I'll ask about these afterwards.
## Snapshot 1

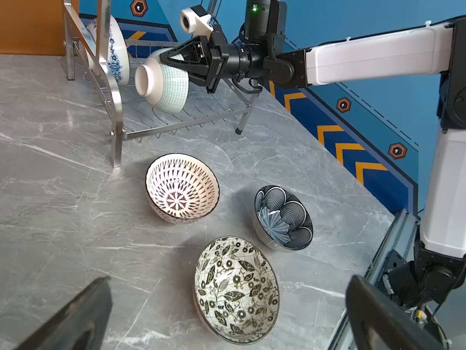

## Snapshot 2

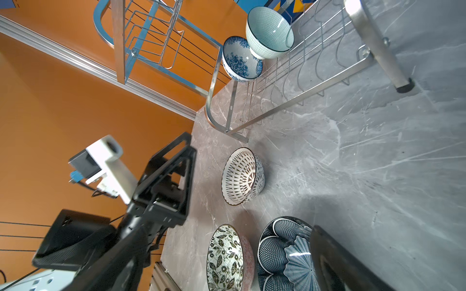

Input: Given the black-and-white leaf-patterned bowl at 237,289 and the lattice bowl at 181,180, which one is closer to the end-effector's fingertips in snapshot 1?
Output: the black-and-white leaf-patterned bowl
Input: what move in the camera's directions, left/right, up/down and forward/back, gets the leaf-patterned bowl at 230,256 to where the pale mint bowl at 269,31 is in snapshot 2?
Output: 9.3 cm to the right; 47.0 cm up; 4.1 cm forward
